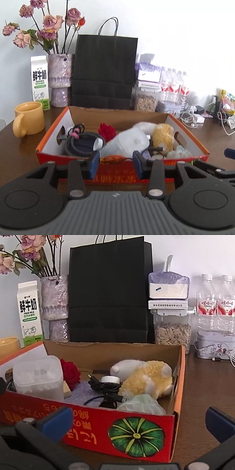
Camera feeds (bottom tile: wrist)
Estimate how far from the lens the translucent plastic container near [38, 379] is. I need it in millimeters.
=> 228 millimeters.
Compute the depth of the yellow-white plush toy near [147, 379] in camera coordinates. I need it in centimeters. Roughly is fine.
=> 29 centimeters.
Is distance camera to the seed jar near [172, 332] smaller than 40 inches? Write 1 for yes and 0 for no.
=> 1
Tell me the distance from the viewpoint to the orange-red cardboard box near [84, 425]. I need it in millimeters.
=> 207 millimeters.
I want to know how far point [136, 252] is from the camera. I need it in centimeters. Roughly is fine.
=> 50 centimeters.
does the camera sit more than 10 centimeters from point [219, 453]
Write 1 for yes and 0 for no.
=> 0
